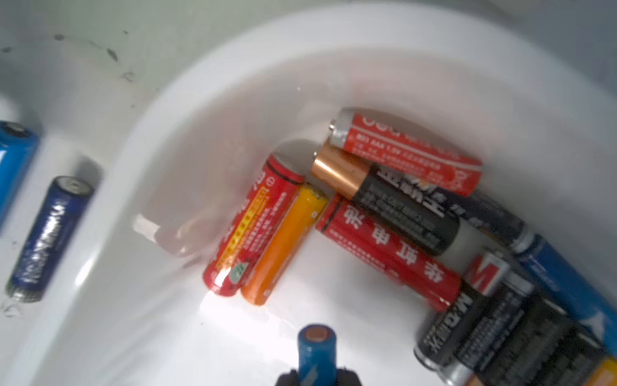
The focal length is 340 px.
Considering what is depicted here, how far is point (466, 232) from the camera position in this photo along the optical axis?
0.110 metres

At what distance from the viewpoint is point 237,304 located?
0.126m

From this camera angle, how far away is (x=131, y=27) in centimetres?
12.0

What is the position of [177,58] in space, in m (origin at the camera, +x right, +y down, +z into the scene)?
(-0.047, -0.045, 0.119)

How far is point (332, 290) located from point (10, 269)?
0.448 feet

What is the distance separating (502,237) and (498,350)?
0.035 m

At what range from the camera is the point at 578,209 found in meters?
0.109

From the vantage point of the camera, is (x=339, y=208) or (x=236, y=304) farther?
(x=236, y=304)

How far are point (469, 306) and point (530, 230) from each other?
0.095ft

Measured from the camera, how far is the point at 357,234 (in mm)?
106

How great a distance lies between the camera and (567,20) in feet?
0.337

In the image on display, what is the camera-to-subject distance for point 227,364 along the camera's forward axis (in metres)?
0.130

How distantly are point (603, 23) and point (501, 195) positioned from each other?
56 mm

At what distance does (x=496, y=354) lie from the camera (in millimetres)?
111

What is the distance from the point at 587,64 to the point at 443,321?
0.285 feet

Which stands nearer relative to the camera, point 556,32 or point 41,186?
point 556,32

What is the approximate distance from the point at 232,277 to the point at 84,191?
64 mm

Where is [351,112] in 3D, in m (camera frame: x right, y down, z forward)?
(0.012, -0.022, 0.098)

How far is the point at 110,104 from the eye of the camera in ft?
0.409

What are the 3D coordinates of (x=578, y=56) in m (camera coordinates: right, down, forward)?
(0.083, -0.039, 0.104)

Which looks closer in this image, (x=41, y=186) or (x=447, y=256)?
(x=447, y=256)
